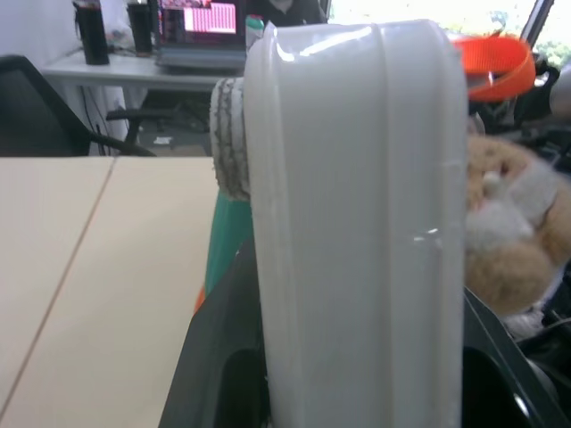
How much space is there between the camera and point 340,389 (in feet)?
0.200

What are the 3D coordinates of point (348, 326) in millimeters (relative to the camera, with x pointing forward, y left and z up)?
(59, -11, -19)

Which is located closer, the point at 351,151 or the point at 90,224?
the point at 351,151

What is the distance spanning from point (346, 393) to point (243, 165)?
0.145ft

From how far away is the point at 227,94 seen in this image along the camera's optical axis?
6.4cm

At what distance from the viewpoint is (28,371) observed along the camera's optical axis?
0.265 metres

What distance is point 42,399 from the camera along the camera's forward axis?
0.251 m

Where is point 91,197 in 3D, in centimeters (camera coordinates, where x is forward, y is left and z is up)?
(45.2, 25.1, 2.3)

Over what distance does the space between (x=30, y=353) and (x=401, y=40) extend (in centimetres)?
34.2

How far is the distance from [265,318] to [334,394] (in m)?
0.018

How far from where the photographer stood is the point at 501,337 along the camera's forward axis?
2.58 inches

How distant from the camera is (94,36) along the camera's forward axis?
1.159 m

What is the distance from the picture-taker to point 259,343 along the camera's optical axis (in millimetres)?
61

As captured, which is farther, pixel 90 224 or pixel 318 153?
pixel 90 224

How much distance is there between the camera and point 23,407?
0.246 meters

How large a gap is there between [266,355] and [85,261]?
364 mm

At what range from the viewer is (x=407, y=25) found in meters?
0.059

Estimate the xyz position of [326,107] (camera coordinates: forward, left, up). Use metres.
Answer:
(0.057, -0.007, 0.017)
